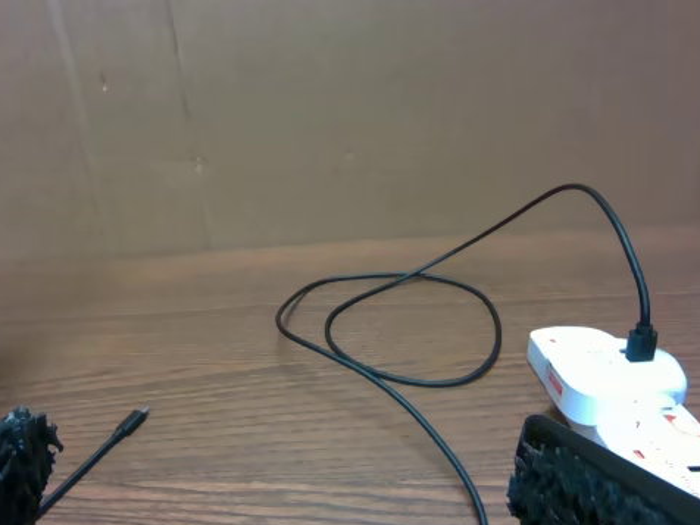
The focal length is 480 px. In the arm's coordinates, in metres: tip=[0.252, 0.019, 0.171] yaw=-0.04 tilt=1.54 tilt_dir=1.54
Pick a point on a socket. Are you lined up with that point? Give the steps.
Socket: at (608, 386)
Spot straight below the gripper: below the image
Error right in the image ≈ 0.172 m
Error up in the image ≈ 0.145 m
Image right, in the arm's axes = (cos(yaw), sin(yaw)) = (cos(-0.04), sin(-0.04)) = (0.999, -0.040)
Image up, in the arm's axes = (-sin(yaw), cos(yaw)) = (0.040, 0.999)
Move = error right * image right + error up * image up = 0.172 * (0.999, -0.040) + 0.145 * (0.040, 0.999) = (0.178, 0.138) m
Goal = tip + move = (0.252, 0.019) + (0.178, 0.138) = (0.430, 0.157) m
Distance to move = sqrt(0.178^2 + 0.138^2) = 0.225 m
Lined up (within 0.02 m)? 0.225 >= 0.02, so no
